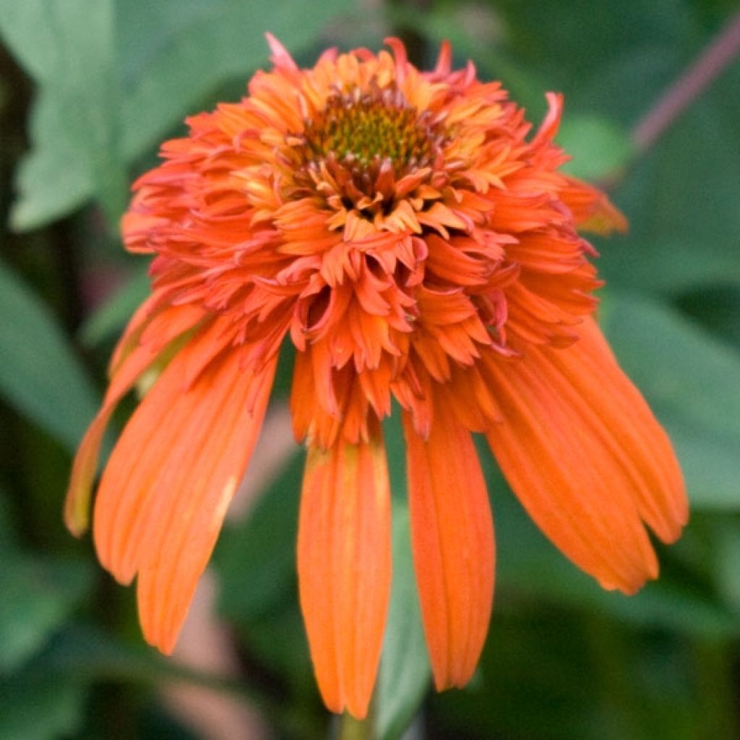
From the lens, the papaya-colored petal located at (178, 480) is about 19.8 cm away.
Pixel (291, 279) is at a depth of 19.8 cm.
Along the camera's viewing axis, pixel (459, 535) is 19.6 cm out.
